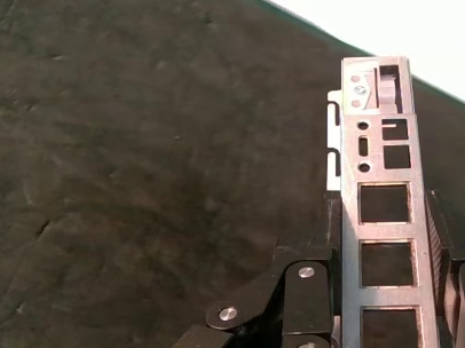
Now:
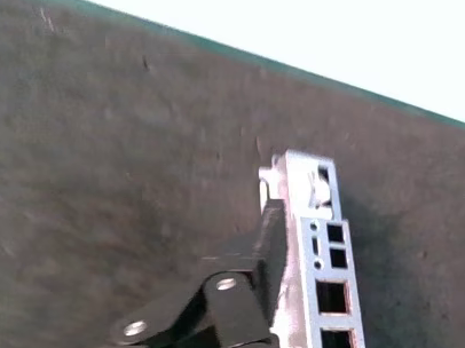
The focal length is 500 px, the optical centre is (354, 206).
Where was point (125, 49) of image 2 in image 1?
[187, 0]
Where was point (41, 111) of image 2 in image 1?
[89, 50]
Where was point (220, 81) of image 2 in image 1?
[285, 51]
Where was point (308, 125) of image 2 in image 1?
hidden
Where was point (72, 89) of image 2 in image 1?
[126, 32]
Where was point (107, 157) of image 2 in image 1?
[154, 111]
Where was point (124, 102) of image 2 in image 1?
[180, 55]
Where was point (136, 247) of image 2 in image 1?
[176, 218]
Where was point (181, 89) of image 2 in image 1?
[243, 52]
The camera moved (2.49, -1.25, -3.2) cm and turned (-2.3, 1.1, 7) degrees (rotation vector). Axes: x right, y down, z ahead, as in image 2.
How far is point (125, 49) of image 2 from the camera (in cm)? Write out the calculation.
In image 1: (187, 0)
Lens distortion: small
Without the rotation = (187, 0) rotated by (2.3, -1.1, -7) degrees = (148, -2)
Shift in y = -2 − 49 = -51 px
Pixels from centre = -2 − 206 = -208 px
Depth = (focal length × move down − pixels from centre × move ahead) / shift = (500 × (-1.25) − (-208) × (-3.2)) / (-51) = (-625 − 665.6) / (-51) = -1290.6 / (-51) = 25.3 cm
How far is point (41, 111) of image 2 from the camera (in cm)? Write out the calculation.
In image 1: (89, 50)
Lens distortion: small
Without the rotation = (89, 50) rotated by (2.3, -1.1, -7) degrees = (54, 61)
Shift in y = 61 − 111 = -50 px
Pixels from centre = 61 − 206 = -145 px
Depth = (focal length × move down − pixels from centre × move ahead) / shift = (500 × (-1.25) − (-145) × (-3.2)) / (-50) = (-625 − 464) / (-50) = -1089 / (-50) = 21.8 cm
